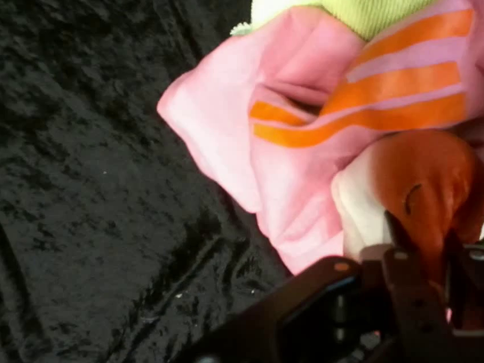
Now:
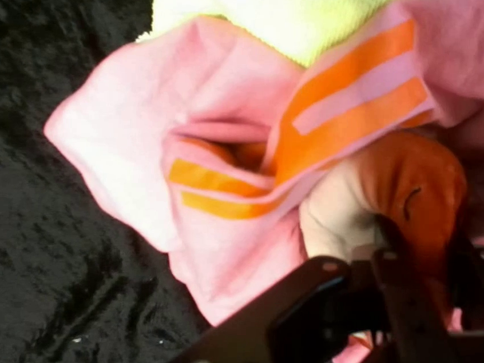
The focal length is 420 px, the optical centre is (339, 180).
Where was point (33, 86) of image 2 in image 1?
[134, 77]
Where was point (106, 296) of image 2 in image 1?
[206, 256]
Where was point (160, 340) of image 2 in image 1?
[252, 290]
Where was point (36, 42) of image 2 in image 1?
[136, 37]
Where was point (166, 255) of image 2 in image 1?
[254, 215]
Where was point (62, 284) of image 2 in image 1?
[164, 248]
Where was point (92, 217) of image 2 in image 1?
[191, 188]
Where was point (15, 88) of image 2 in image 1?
[117, 80]
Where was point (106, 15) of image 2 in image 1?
[198, 8]
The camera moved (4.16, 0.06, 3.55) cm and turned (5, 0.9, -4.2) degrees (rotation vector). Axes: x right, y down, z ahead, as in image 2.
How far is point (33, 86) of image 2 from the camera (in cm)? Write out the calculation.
Same point in image 1: (134, 77)
Lens distortion: small
With the camera's turn undone = (134, 77) rotated by (-5, -0.9, 4.2) degrees = (136, 100)
Parallax in x = 136 - 33 = 103 px
Pixels from centre = 136 - 339 = -203 px
Depth = (focal length × move right - pixels from centre × move ahead) / parallax = (420 × 4.16 - (-203) × 3.55) / 103 = (1747.2 - (-720.65)) / 103 = 2467.85 / 103 = 24.0 cm
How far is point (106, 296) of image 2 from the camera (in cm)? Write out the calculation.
Same point in image 1: (206, 256)
Lens distortion: small
With the camera's turn undone = (206, 256) rotated by (-5, -0.9, 4.2) degrees = (189, 284)
Parallax in x = 189 - 106 = 83 px
Pixels from centre = 189 - 339 = -150 px
Depth = (focal length × move right - pixels from centre × move ahead) / parallax = (420 × 4.16 - (-150) × 3.55) / 83 = (1747.2 - (-532.5)) / 83 = 2279.7 / 83 = 27.5 cm
